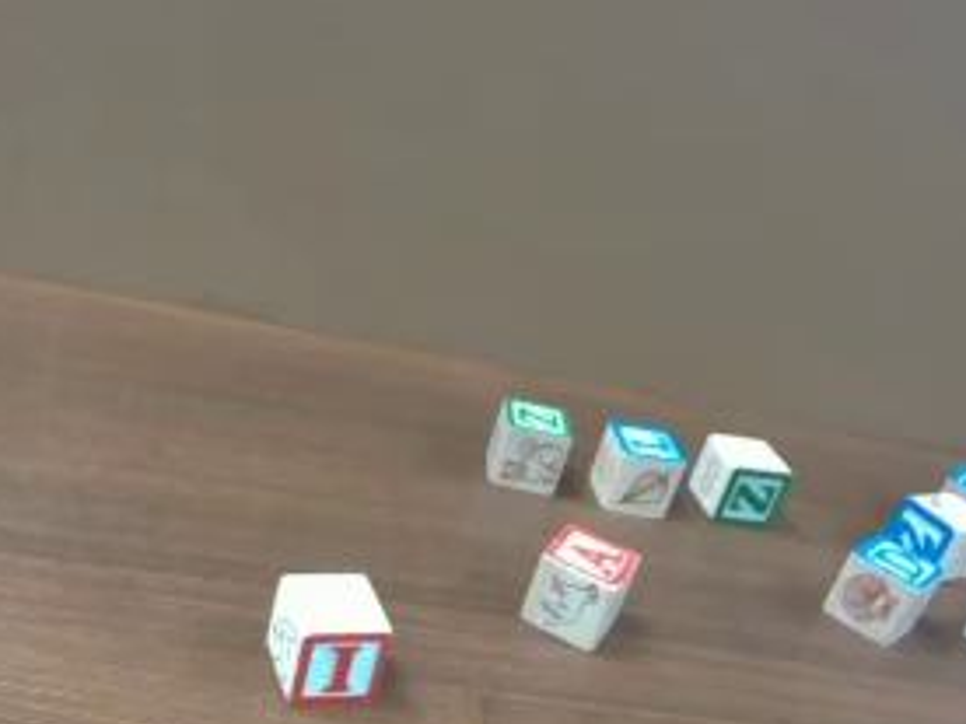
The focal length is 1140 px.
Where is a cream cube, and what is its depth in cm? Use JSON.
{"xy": [582, 578], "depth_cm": 40.7}
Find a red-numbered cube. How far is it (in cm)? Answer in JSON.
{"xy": [327, 624], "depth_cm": 35.1}
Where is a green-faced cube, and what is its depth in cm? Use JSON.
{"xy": [740, 484], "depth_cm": 51.3}
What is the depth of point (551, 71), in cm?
55.0
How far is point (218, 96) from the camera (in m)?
0.561
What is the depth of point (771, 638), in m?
0.447
